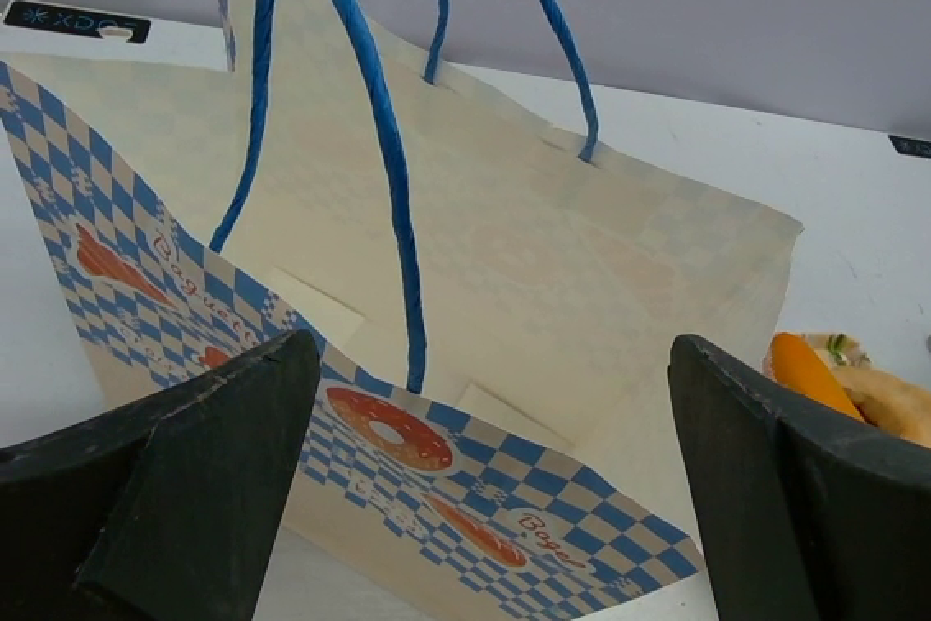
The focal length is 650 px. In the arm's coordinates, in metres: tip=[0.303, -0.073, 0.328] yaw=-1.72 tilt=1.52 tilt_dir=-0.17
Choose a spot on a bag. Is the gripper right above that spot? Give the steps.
Bag: pixel (564, 265)
Spot straight below the gripper: (446, 429)
Error right in the image: about 0.069 m
Error up in the image: about 0.127 m
Image right, in the arm's axes = (cos(yaw), sin(yaw)) = (cos(-1.72), sin(-1.72)) = (-0.149, -0.989)
Image up, in the arm's axes = (-sin(yaw), cos(yaw)) = (0.989, -0.149)
Move = error right * image right + error up * image up = 0.069 * (-0.149, -0.989) + 0.127 * (0.989, -0.149) = (0.115, -0.087) m
Target = tip + move = (0.303, -0.073) + (0.115, -0.087) = (0.418, -0.160) m
Length of the move = sqrt(0.115^2 + (-0.087)^2) = 0.144 m
Lined up (within 0.02 m)? 0.144 >= 0.02, so no
